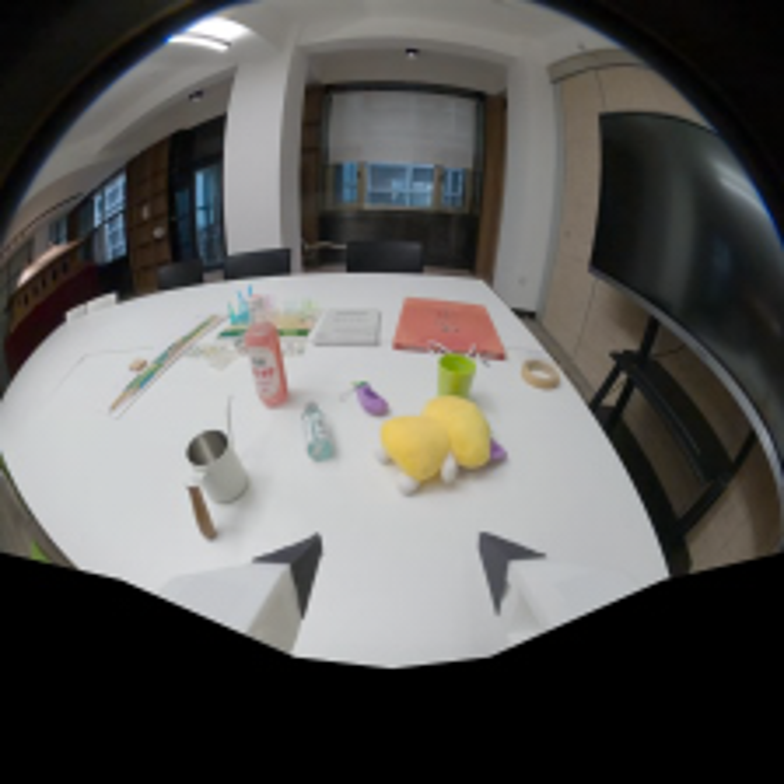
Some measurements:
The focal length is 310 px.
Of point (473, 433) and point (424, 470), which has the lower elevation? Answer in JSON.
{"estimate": "point (424, 470)"}
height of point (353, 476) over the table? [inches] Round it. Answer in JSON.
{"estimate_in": 0}
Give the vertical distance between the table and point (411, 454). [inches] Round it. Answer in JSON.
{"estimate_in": 3}
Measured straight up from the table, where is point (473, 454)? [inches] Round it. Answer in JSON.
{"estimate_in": 2}
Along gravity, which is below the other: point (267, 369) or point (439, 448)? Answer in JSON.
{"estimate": "point (439, 448)"}
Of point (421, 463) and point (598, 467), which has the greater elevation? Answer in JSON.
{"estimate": "point (421, 463)"}
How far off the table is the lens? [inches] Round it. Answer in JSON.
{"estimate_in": 15}
